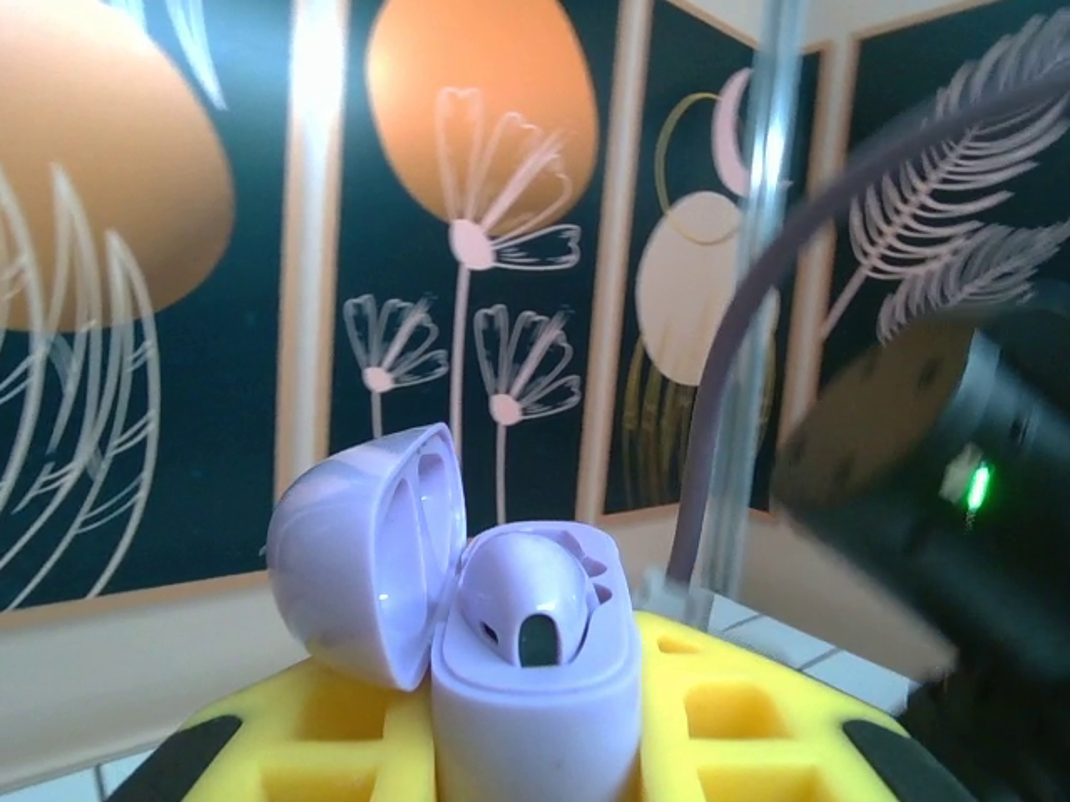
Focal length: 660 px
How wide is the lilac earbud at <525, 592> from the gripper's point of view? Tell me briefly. Somewhere near 0.015 m.
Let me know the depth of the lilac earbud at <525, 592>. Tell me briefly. About 0.067 m.
